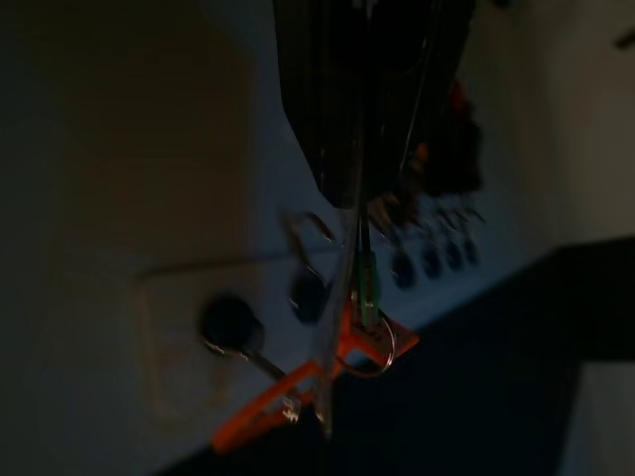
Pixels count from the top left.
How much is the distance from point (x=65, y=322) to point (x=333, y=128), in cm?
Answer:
~8.5 cm
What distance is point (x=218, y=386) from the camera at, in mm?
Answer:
~130 mm
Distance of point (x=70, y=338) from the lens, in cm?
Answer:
~10.2 cm
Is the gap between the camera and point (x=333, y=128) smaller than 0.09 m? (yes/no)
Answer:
yes
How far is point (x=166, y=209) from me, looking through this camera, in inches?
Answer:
~5.0 in
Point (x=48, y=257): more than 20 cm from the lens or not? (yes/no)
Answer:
no
